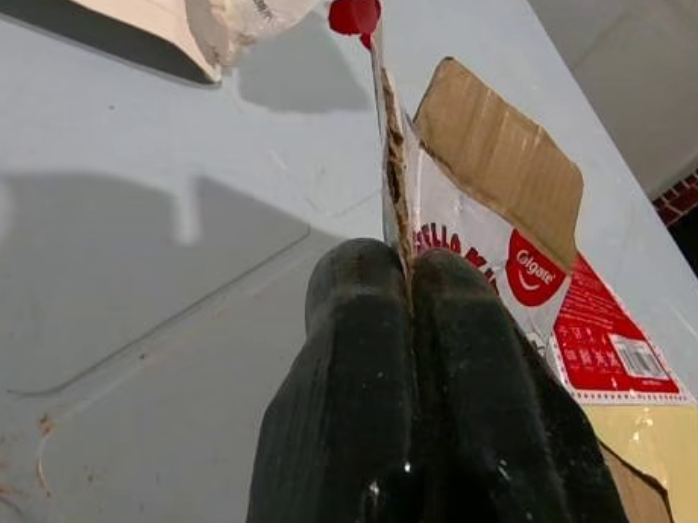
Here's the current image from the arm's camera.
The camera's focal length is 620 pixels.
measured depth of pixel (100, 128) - 166 mm
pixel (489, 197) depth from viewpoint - 177 mm
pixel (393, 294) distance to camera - 80 mm
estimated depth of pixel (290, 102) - 238 mm
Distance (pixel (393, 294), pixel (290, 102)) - 175 mm
